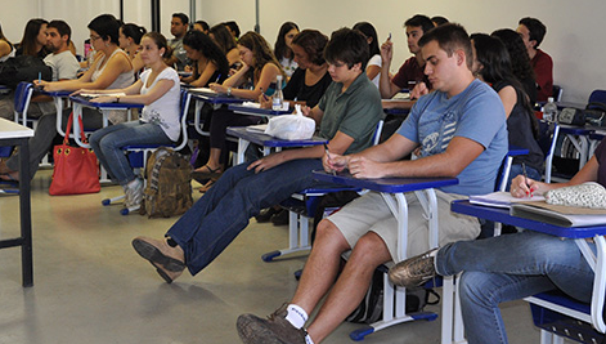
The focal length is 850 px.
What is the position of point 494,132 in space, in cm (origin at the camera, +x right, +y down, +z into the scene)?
(73, -15, 317)

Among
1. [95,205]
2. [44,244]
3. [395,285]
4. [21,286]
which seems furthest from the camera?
[95,205]

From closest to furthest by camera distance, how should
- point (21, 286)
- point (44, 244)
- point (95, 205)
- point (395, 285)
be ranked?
point (395, 285) < point (21, 286) < point (44, 244) < point (95, 205)

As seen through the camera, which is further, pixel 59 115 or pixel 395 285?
pixel 59 115

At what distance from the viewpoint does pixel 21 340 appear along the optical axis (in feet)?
11.6

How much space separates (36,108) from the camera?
7173 mm

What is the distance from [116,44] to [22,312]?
362 cm

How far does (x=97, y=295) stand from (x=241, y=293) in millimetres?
670

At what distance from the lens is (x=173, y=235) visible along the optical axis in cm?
407

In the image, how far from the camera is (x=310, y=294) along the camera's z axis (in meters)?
3.10

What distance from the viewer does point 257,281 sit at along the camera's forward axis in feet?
14.1

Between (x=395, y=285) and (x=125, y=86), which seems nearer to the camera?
(x=395, y=285)

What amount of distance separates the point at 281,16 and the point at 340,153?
24.5ft

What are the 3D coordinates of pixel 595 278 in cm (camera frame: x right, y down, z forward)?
(81, 30, 231)

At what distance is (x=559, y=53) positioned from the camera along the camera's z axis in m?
7.33

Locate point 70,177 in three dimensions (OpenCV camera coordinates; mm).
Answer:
(-1699, 36, 6379)

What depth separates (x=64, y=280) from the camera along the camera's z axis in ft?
14.2

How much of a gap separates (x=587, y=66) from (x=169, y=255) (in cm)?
449

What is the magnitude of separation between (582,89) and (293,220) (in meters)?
3.64

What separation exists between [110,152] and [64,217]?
51 cm

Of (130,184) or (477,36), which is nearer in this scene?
(477,36)

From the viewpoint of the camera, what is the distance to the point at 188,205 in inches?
228

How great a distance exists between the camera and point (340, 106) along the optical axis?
4.17 meters
